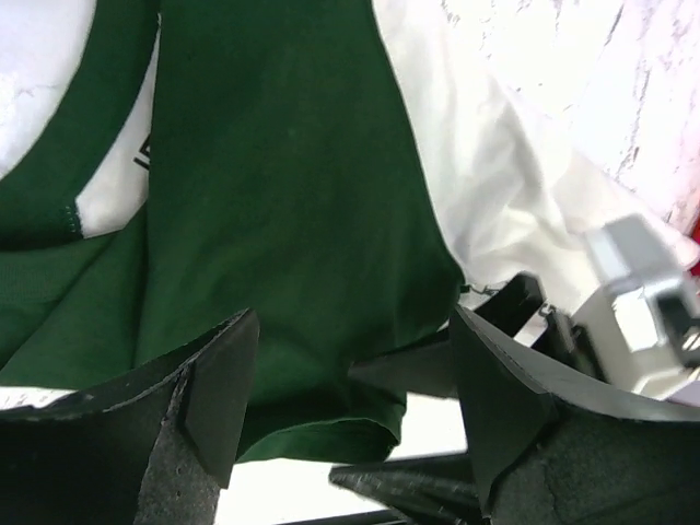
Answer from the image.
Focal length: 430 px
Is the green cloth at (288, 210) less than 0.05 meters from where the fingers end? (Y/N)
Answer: N.
